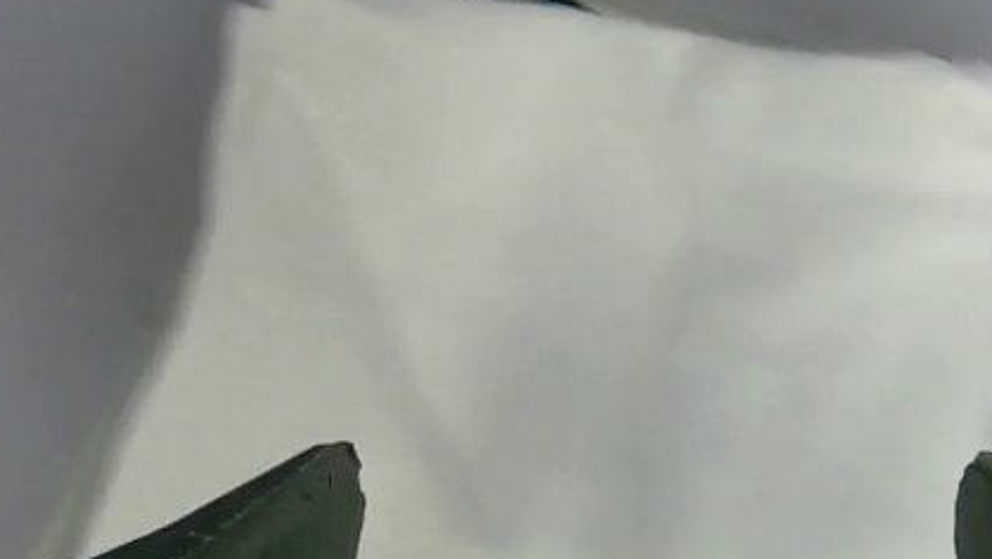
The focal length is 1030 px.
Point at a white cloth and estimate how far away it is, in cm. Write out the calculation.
Location: (647, 268)
Opposite edges: (191, 283), (990, 439)
Span in the image = sqrt((990 - 191)^2 + (439 - 283)^2) = 814 px
True span ≈ 24.7 cm
Depth = focal length * true span / span in the image = 1030 * 24.7 / 814 = 31.3 cm
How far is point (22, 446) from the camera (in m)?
0.42
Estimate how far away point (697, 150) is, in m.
0.33
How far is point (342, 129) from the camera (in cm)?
32.9
